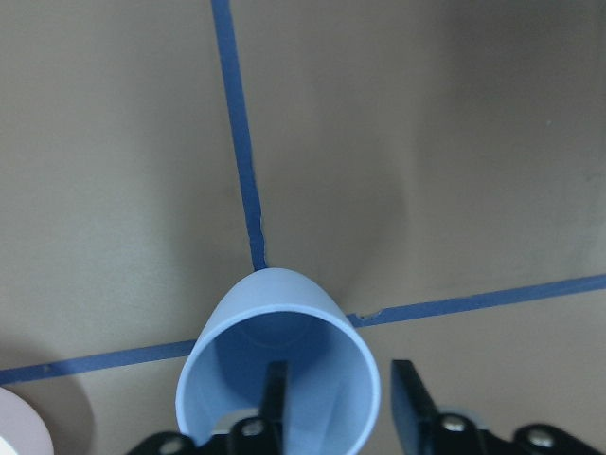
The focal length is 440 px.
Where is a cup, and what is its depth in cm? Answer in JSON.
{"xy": [331, 414], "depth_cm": 20.0}
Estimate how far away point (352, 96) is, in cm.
24.7
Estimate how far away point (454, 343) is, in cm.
28.0
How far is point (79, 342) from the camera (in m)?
0.26
